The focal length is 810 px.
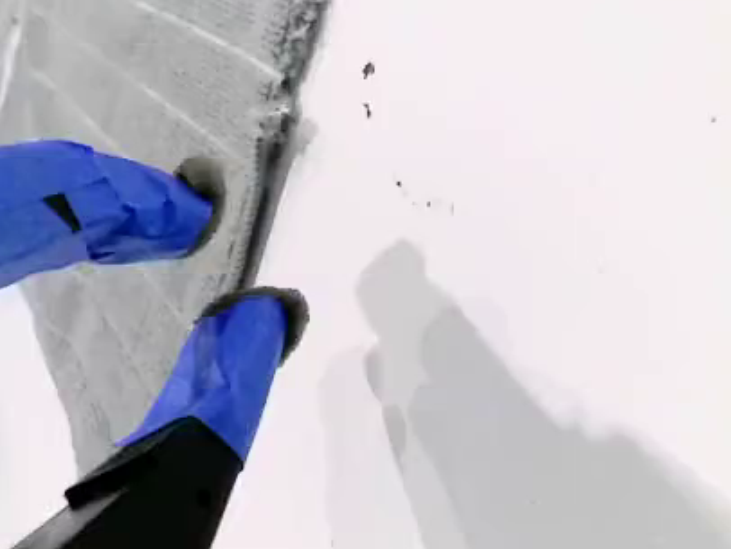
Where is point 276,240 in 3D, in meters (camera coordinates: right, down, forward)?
(-0.021, -0.008, 0.190)

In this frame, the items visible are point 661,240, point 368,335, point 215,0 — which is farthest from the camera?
point 215,0

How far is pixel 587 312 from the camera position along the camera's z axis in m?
0.118

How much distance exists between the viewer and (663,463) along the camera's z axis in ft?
0.355

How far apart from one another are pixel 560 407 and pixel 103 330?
0.198 m

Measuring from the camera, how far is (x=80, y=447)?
0.291 meters

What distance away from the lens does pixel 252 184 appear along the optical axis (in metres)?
0.191

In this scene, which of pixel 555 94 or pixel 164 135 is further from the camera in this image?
pixel 164 135

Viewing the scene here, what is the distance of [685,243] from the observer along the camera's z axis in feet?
0.350

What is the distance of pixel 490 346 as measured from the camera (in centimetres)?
13.4

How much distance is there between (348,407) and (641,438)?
66mm

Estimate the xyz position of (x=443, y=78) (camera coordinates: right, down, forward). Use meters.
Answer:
(0.014, -0.035, 0.145)

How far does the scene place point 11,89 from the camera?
464 millimetres

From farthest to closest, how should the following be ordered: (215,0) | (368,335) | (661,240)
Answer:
(215,0)
(368,335)
(661,240)

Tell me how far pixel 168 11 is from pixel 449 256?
0.510 feet

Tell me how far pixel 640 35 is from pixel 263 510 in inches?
5.08

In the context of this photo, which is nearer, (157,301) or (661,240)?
(661,240)

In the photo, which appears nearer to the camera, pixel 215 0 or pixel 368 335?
pixel 368 335

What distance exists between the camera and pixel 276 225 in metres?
0.190

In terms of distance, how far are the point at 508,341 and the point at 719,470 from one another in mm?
37

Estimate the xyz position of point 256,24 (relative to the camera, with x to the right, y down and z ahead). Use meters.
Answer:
(-0.027, -0.062, 0.196)

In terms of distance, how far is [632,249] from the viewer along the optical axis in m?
0.113
